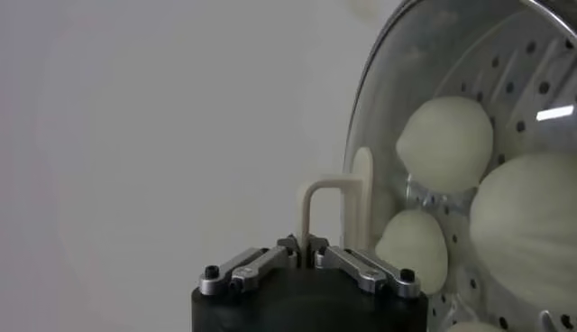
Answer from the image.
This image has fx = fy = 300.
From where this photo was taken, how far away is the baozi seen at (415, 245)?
Roughly 238 mm from the viewpoint.
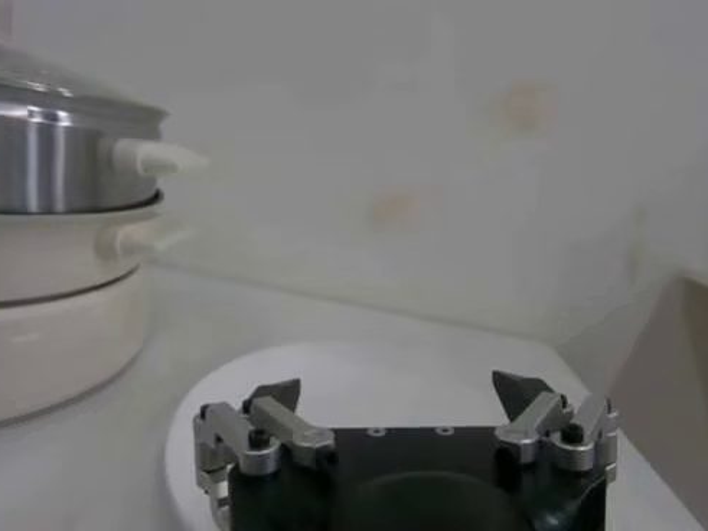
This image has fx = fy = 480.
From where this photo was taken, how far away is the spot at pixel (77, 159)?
Roughly 308 mm from the viewpoint.
